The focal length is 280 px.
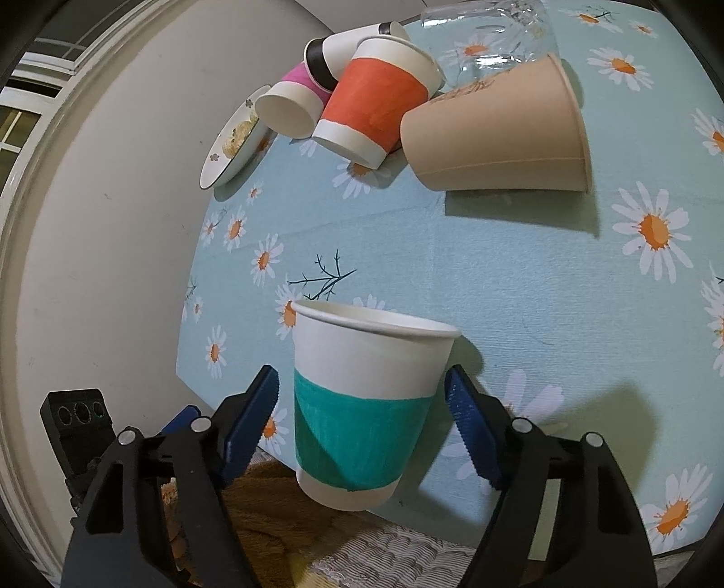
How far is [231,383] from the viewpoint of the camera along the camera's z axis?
0.261 m

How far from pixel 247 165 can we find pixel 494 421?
42.9 cm

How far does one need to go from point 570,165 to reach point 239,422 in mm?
151

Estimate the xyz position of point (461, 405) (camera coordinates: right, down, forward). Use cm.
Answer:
(3.8, 3.9, 9.3)

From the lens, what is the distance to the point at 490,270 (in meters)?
0.131

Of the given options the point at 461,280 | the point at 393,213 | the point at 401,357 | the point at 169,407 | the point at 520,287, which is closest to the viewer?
the point at 401,357

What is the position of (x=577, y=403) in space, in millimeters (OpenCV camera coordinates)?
(100, 47, 91)

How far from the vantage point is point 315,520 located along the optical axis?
0.318 metres

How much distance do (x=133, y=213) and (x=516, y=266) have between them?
76.5 cm

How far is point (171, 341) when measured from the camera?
23.81 inches

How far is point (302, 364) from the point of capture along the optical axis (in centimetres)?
10.4

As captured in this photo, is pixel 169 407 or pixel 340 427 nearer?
pixel 340 427

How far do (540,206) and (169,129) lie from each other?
2.813 feet

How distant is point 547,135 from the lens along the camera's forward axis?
7.2 cm

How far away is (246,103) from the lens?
38.8 centimetres

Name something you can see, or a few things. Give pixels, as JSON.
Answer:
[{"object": "clear glass", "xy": [489, 35]}, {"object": "teal band", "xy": [362, 407]}, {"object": "black-and-white cup", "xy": [330, 52]}]

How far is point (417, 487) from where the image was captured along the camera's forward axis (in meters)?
0.127

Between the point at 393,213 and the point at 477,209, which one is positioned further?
the point at 393,213
